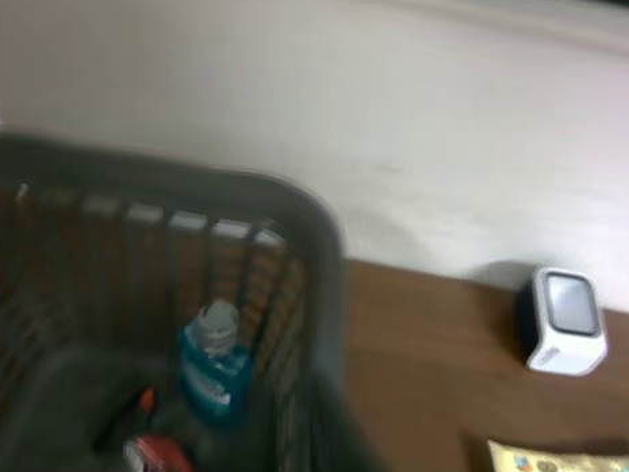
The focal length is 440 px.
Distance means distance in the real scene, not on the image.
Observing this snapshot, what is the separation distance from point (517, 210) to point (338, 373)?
45.5 cm

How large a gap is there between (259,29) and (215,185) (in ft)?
0.72

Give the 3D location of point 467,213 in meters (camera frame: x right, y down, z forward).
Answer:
(0.208, -0.031, 0.609)

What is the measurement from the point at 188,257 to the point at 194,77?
0.24 meters

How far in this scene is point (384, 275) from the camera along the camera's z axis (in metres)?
0.68

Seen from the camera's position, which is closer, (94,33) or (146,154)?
(94,33)

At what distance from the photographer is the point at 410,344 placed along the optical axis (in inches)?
23.64

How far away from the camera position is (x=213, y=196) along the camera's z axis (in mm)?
328

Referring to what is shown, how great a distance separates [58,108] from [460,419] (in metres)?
0.64

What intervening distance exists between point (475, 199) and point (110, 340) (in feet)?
1.58

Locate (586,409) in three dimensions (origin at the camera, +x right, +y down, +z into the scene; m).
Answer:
(0.354, 0.226, 0.583)

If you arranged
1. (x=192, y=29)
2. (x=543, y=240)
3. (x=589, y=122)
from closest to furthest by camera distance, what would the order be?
(x=192, y=29), (x=589, y=122), (x=543, y=240)

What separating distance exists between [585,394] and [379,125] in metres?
0.45

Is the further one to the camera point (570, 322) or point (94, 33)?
point (570, 322)

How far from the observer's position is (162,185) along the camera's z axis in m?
0.32

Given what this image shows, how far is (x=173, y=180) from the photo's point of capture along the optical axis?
12.76 inches

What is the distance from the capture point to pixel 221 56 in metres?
0.48

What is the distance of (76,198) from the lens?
0.33 m

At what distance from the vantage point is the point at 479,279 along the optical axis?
0.70m

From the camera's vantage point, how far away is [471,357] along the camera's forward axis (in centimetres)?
60.4

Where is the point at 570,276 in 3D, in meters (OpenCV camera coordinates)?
(0.351, 0.056, 0.617)

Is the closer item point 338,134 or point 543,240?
point 338,134

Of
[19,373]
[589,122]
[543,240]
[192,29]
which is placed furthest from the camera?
[543,240]
